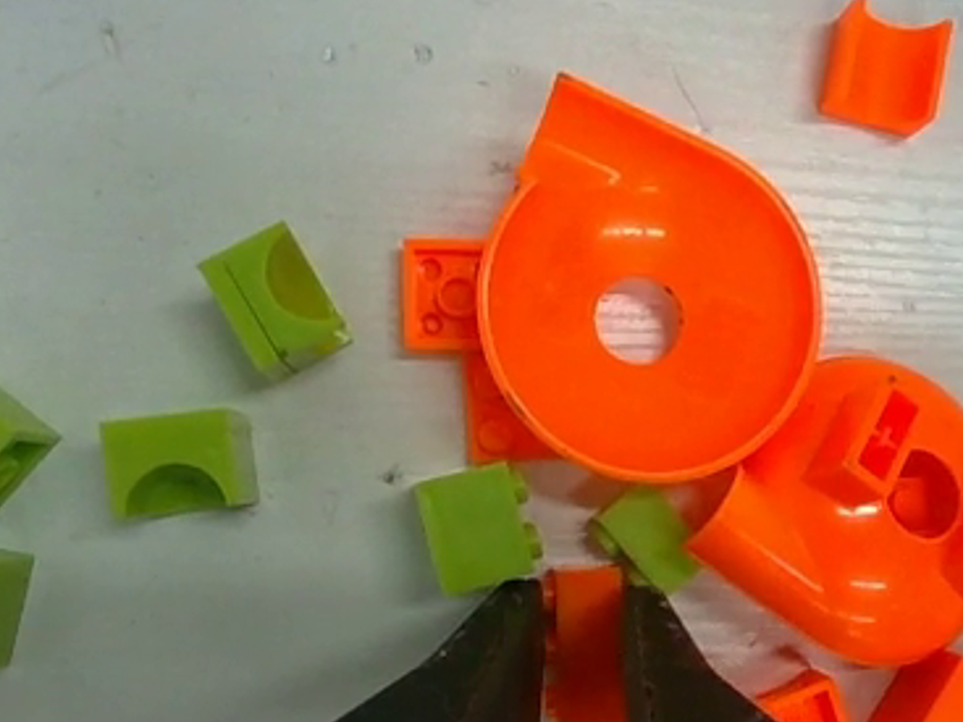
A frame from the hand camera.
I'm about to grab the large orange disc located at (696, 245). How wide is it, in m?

I'd put it at 0.047 m.

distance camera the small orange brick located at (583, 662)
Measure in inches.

5.9 in from the camera.

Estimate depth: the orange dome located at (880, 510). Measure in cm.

It's about 14.4 cm away.

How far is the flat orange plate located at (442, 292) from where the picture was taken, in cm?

Looks like 14.8 cm.

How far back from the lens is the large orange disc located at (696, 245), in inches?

5.7 in from the camera.

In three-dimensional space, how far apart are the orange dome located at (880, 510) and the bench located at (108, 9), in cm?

13.0 cm or so.

